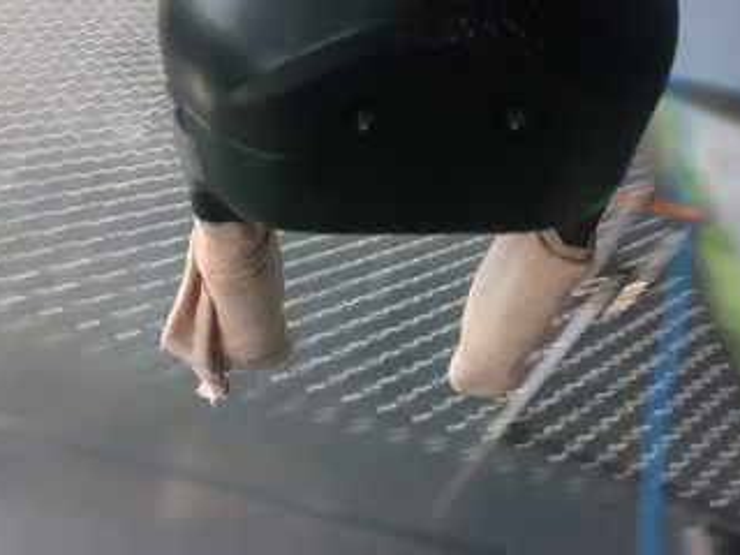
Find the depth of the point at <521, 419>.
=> About 15.8 inches.
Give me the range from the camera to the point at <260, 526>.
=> About 12.0 inches.
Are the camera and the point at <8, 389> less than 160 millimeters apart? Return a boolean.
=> False
